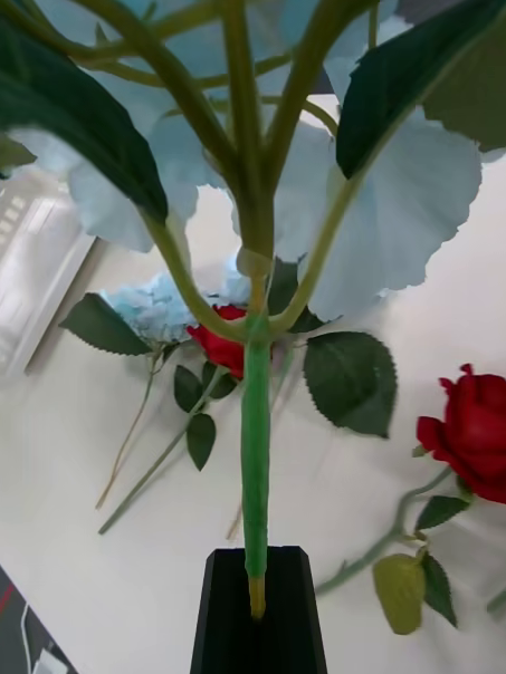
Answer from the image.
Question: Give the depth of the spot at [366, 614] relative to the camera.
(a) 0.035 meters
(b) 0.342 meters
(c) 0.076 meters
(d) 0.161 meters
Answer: b

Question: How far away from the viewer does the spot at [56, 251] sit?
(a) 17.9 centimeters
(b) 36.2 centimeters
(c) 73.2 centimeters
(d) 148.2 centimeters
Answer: c

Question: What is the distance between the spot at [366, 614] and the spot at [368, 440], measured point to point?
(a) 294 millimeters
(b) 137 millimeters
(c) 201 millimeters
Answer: b

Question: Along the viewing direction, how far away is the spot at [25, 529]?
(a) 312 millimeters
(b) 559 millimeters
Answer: b

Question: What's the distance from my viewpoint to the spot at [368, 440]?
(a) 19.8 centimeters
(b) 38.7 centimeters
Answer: b

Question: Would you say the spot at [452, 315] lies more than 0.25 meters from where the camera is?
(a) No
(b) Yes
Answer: b

